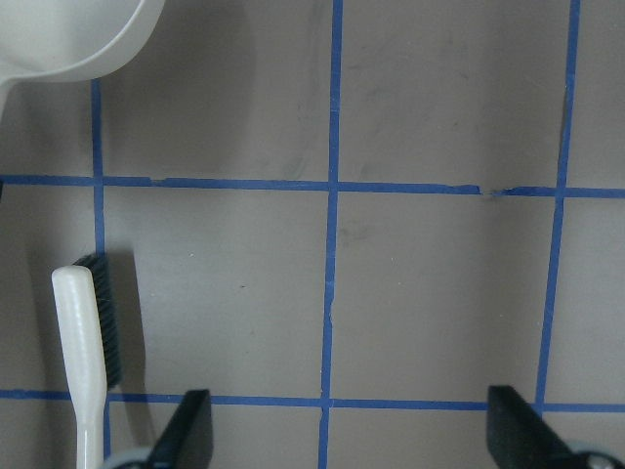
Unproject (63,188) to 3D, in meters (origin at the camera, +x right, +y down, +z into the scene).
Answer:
(-0.265, -0.045, 0.470)

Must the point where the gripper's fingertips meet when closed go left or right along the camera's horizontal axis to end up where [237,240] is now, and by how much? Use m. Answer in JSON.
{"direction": "left", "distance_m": 0.096}

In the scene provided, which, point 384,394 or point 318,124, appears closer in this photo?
point 318,124

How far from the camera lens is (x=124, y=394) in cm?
50.0

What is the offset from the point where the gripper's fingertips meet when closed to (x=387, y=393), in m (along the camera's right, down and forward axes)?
(0.065, 0.119, 0.338)

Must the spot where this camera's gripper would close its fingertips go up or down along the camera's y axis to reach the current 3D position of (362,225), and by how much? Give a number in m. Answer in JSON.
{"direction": "up", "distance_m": 0.066}

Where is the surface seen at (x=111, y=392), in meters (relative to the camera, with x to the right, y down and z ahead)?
(-0.229, 0.178, 0.499)

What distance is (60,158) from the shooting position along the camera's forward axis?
1.528ft

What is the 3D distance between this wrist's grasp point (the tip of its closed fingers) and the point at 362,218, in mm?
324

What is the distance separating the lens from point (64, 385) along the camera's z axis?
0.498m

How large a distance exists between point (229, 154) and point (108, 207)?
139 millimetres

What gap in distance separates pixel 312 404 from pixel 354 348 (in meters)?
0.080

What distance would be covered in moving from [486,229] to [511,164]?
0.232 ft

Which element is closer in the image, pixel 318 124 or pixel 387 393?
pixel 318 124

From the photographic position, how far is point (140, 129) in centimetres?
46.2

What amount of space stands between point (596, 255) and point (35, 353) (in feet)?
2.020

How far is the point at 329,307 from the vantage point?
1.594ft

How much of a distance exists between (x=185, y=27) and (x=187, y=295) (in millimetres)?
274

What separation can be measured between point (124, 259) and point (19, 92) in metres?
0.199

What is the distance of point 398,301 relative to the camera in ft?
1.590

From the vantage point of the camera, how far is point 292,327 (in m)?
0.489

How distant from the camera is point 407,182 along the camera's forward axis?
0.468 m

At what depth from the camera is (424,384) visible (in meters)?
0.497

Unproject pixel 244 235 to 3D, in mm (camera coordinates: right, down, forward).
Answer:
(-78, 5, 476)
